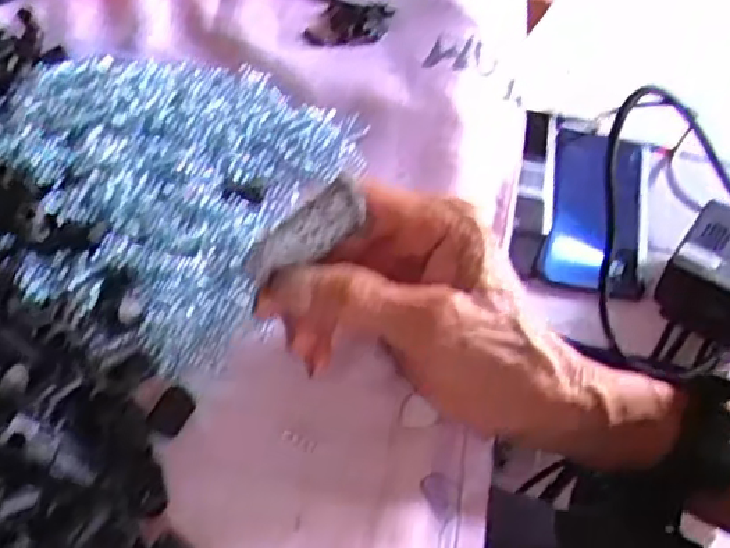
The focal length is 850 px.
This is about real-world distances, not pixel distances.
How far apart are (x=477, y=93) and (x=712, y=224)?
20.2 centimetres

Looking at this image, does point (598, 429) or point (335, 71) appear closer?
point (598, 429)

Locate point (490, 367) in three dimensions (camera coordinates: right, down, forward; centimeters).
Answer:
(4.4, 3.3, 30.1)

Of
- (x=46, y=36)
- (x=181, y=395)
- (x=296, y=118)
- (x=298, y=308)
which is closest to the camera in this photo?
(x=298, y=308)

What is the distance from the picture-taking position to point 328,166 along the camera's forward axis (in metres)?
0.430

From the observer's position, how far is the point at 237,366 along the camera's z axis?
0.356 metres

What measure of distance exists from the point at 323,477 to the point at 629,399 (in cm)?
12.5

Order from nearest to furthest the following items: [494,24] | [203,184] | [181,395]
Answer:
[181,395]
[203,184]
[494,24]

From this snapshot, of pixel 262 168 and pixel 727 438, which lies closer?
pixel 727 438

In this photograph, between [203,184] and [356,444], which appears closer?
[356,444]

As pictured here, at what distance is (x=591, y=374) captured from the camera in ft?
1.102

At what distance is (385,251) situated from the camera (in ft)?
1.057

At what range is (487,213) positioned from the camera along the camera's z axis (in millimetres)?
442

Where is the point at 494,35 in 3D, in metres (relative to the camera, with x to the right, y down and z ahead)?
(0.182, -0.335, 1.197)

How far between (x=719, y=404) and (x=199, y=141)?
0.863 feet

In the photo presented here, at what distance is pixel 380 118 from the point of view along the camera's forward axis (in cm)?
45.7

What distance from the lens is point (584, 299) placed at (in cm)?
57.7

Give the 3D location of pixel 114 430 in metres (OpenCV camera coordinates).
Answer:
(-0.095, 0.059, 0.322)

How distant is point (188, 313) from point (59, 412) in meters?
0.070

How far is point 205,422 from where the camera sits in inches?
13.23

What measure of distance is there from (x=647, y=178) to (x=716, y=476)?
0.366 m

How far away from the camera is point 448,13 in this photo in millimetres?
504

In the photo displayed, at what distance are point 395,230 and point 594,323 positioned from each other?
29.3 centimetres
